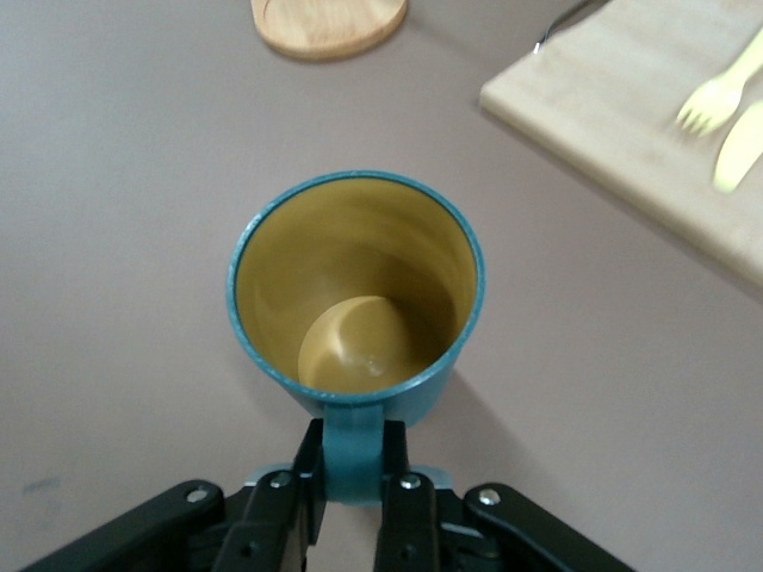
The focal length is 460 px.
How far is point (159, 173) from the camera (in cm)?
34.9
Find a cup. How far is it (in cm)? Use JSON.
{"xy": [355, 274], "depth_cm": 20.2}
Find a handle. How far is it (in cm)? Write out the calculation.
Pixel: (353, 429)
Edge pixels: (353, 406), (353, 504)
Apparent size = 504 - 406 = 98 px
True size ≈ 2.8 cm
Depth = focal length · true size / apparent size = 460 · 2.8 / 98 = 13.1 cm
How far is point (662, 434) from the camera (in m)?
0.224
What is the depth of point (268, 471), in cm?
12.6
